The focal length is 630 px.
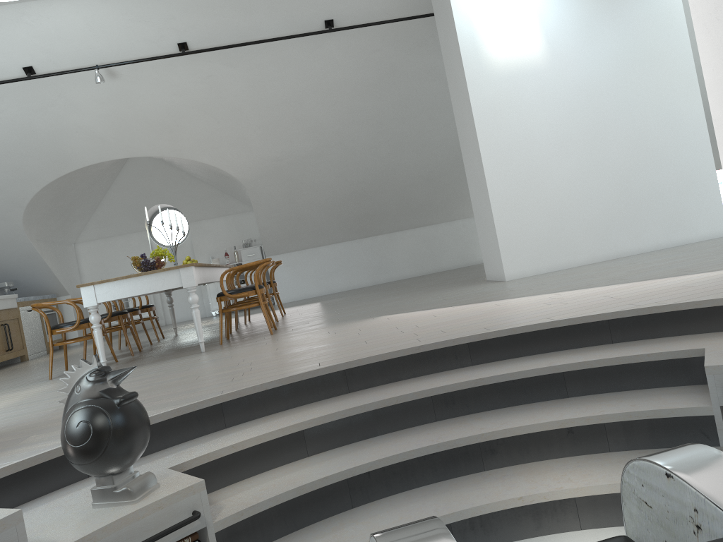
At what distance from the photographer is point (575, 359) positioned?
3.24 metres

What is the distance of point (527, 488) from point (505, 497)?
0.36 ft

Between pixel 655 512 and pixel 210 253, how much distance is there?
448 inches

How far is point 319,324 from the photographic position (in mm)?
6087

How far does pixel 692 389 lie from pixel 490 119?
446cm

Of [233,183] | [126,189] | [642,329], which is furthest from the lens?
[126,189]

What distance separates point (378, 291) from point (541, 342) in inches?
236

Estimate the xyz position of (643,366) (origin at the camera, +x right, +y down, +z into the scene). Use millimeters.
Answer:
(1386, 562, 3076)

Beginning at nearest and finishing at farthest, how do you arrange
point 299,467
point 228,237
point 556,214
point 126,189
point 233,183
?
point 299,467, point 556,214, point 233,183, point 126,189, point 228,237

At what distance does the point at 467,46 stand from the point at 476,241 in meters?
5.66

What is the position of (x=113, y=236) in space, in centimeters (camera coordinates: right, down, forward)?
(-478, -30, 1207)

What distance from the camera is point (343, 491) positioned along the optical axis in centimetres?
274

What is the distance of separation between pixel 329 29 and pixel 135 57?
249cm

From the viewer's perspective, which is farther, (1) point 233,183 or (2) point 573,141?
(1) point 233,183

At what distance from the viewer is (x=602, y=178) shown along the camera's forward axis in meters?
6.97

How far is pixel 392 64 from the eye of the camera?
887 cm

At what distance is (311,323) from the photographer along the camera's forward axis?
6326 mm

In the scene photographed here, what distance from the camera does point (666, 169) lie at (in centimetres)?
705

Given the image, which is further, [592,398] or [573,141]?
[573,141]

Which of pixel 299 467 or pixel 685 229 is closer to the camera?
pixel 299 467

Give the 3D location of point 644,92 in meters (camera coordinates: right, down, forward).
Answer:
(3.19, -1.80, 7.05)

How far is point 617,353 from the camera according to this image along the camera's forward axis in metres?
3.20

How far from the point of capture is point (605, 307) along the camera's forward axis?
3.65 meters
